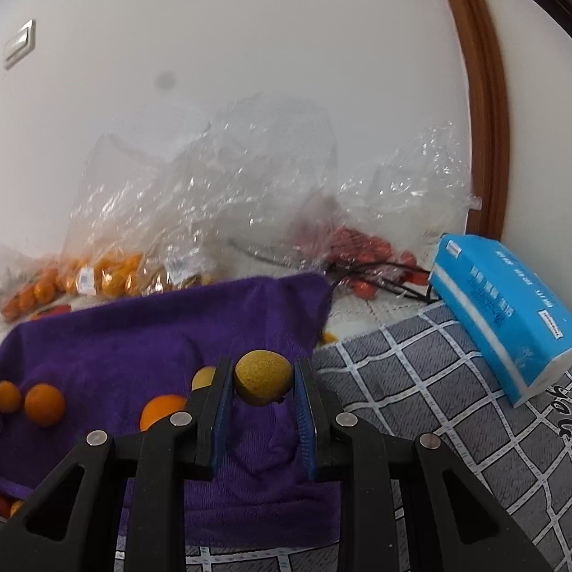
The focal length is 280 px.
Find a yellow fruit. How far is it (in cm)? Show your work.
Position in the image: (264, 374)
Endpoints: (263, 350), (263, 405)
Size in the image = 405 - 350 = 55 px
Physical size ≈ 2.3 cm
Depth = focal length × physical size / size in the image = 280 × 2.3 / 55 = 11.7 cm
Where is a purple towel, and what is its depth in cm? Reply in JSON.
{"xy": [117, 356], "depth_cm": 23.9}
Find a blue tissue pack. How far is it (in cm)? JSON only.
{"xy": [497, 287], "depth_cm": 15.2}
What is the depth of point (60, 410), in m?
0.171
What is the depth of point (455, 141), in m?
0.329
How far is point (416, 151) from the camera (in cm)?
27.8
